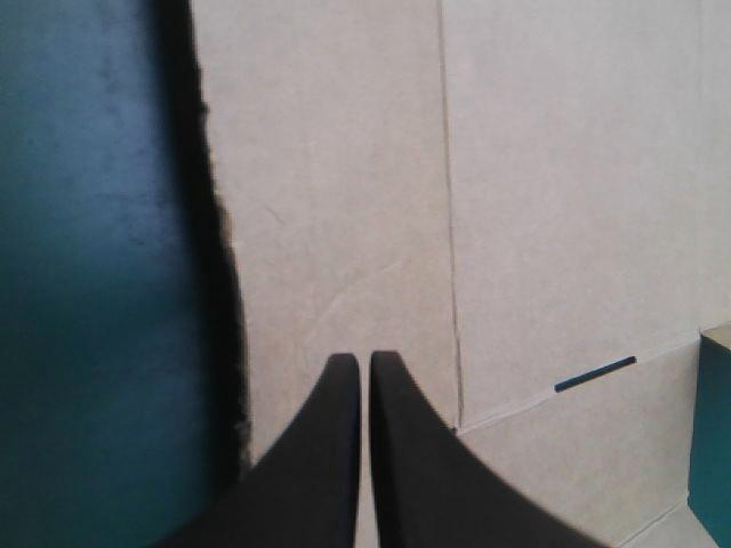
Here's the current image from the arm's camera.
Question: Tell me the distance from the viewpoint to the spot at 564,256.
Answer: About 26.1 cm.

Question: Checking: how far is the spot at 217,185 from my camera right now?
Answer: About 17.2 cm.

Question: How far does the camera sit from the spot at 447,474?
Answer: About 7.3 cm.

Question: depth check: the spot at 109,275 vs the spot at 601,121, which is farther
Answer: The spot at 601,121.

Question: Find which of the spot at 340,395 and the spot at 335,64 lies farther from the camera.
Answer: The spot at 335,64.

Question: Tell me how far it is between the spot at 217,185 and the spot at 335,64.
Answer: About 5.9 cm.

